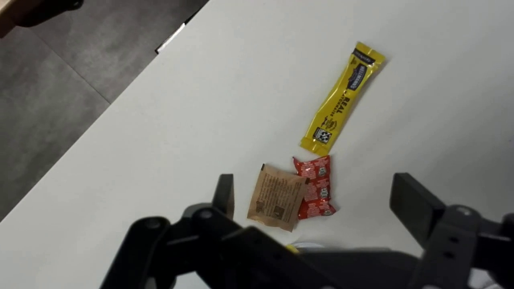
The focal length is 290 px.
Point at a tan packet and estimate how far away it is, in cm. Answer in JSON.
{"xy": [281, 186], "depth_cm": 28.9}
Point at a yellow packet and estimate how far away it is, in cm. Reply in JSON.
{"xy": [366, 59], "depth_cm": 26.6}
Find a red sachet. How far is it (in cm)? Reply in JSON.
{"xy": [313, 169], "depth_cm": 28.6}
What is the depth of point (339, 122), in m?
0.28
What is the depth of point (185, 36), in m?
0.27
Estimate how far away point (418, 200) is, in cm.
13.3
